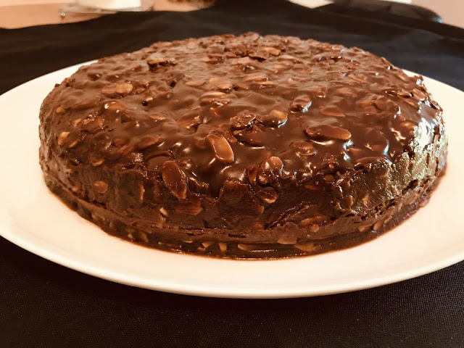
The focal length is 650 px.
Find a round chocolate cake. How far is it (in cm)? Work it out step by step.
Location: (243, 146)
Opposite edges: (43, 143), (446, 148)
Apparent span = √((446 − 43)² + (148 − 143)²) = 403 px
Physical span ≈ 22.5 cm
Distance = focal length × physical span ÷ apparent span = 650 × 22.5 ÷ 403 = 36.3 cm
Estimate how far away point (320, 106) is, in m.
0.38
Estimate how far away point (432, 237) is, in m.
0.36
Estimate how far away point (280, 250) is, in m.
0.36
